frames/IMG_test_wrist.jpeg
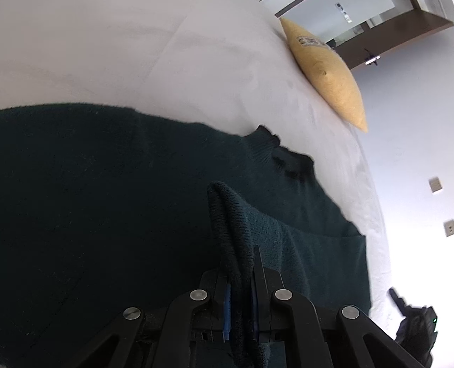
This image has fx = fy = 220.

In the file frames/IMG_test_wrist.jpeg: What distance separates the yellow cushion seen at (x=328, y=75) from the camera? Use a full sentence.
The yellow cushion seen at (x=328, y=75) is at a depth of 0.57 m.
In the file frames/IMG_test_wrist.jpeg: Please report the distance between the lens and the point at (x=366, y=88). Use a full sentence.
The distance between the camera and the point at (x=366, y=88) comes out to 1.84 m.
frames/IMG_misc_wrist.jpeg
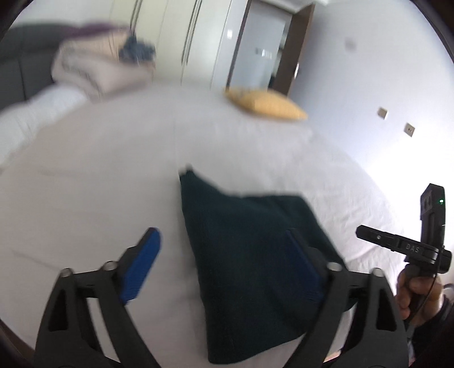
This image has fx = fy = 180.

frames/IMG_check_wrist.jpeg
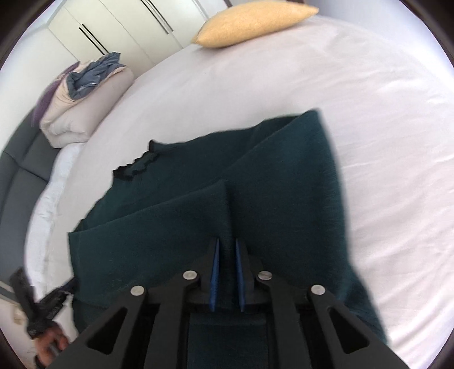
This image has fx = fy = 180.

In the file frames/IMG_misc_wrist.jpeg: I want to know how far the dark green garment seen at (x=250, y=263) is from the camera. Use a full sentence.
From the lens, the dark green garment seen at (x=250, y=263) is about 0.23 m away.
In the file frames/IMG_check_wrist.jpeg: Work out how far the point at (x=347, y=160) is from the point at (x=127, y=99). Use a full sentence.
The vector from the point at (x=347, y=160) to the point at (x=127, y=99) has a length of 0.97 m.
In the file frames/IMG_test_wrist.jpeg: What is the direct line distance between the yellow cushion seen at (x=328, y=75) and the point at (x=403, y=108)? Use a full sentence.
The distance separating the yellow cushion seen at (x=328, y=75) and the point at (x=403, y=108) is roughly 1.68 m.
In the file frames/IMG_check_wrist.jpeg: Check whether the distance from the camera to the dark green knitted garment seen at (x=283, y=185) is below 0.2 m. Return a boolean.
true
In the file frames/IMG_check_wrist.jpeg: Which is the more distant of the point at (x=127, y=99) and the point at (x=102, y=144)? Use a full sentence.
Between the point at (x=127, y=99) and the point at (x=102, y=144), the one lying at greater depth is the point at (x=127, y=99).
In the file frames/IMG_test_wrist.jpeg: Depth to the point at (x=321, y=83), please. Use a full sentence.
The range from the camera to the point at (x=321, y=83) is 0.58 m.
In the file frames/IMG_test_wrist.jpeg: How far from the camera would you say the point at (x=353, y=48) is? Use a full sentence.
Seen from the camera, the point at (x=353, y=48) lies at a depth of 2.00 m.
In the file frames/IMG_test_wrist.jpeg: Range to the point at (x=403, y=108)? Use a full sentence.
Measured from the camera, the point at (x=403, y=108) is 1.49 m away.
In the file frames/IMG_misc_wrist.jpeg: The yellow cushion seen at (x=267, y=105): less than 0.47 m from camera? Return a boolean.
false
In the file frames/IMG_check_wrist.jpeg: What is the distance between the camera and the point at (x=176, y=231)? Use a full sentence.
The depth of the point at (x=176, y=231) is 0.15 m.
